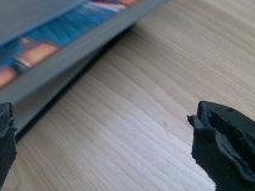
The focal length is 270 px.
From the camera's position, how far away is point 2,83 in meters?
0.11

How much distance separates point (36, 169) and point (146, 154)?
0.07 m

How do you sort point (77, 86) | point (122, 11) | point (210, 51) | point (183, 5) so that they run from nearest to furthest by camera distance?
point (122, 11) < point (77, 86) < point (210, 51) < point (183, 5)

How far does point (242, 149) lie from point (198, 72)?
6.28 inches

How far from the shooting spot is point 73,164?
0.560 ft

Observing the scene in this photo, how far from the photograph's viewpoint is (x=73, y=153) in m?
0.17

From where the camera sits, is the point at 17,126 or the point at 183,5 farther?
the point at 183,5

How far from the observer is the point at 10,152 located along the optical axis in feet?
0.28

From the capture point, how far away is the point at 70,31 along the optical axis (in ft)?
0.45

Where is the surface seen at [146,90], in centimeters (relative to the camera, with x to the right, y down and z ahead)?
(1.3, -0.4, 21.5)

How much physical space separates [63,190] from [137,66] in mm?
116

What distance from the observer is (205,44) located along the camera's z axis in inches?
10.00

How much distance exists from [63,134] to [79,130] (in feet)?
0.04

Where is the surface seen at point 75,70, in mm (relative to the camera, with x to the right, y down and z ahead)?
(-41, -19, 206)

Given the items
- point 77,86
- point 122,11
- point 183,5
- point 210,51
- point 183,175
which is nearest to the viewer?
point 122,11

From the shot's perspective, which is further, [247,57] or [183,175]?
[247,57]

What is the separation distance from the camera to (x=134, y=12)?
16.8 centimetres

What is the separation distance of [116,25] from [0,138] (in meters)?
0.10

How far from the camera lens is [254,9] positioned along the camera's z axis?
0.963ft

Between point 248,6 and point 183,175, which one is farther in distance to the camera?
point 248,6

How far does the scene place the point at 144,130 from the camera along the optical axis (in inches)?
7.68

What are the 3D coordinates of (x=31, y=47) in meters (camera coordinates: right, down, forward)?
(-0.047, -0.024, 0.125)

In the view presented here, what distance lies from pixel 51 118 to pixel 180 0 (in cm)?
18.4
